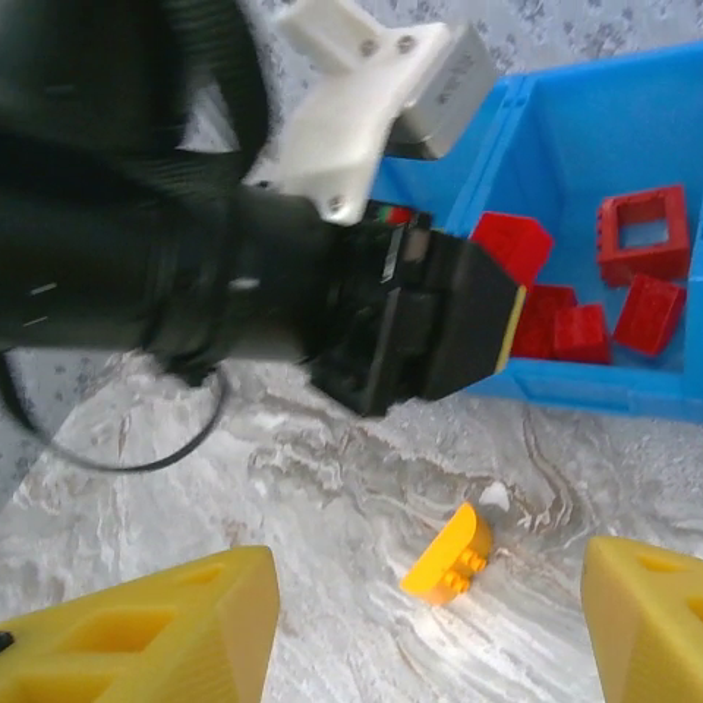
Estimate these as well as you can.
How far into the scene is the orange rounded lego at (450, 554), counting from the camera in centimeters? Round it. Number only.

34

What would a ruler say the orange rounded lego at (450, 554) is, lengthwise in centimeters? Round it. Number only.

6

